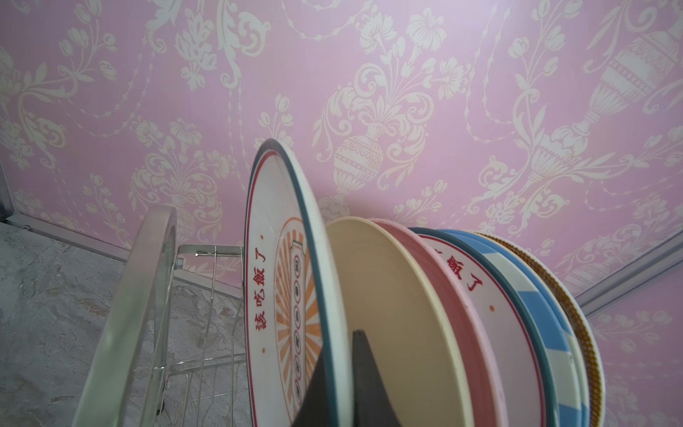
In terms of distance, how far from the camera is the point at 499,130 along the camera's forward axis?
372 millimetres

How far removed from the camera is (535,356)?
14.1cm

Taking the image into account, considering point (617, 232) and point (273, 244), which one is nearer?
point (273, 244)

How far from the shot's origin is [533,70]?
329 millimetres

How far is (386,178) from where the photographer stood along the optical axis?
16.66 inches

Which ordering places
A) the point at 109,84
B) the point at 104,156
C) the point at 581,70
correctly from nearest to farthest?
the point at 581,70, the point at 109,84, the point at 104,156

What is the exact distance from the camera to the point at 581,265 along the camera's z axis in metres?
0.503

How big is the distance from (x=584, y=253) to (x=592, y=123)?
0.268m

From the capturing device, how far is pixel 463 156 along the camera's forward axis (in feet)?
1.299

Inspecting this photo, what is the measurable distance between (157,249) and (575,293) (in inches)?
30.56

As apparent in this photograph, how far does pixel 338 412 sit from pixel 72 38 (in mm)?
542

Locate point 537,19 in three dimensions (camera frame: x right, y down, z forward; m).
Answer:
(0.247, -0.223, 0.301)

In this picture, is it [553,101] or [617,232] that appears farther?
[617,232]

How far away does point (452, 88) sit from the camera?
346mm

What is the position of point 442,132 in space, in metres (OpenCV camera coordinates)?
(0.159, -0.113, 0.378)

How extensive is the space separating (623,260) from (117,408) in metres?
0.771

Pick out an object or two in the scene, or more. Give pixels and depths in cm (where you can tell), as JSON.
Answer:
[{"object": "white sunburst plate", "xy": [273, 296], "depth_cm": 18.6}, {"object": "pink plate", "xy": [458, 332]}]

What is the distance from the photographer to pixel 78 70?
1.171 ft
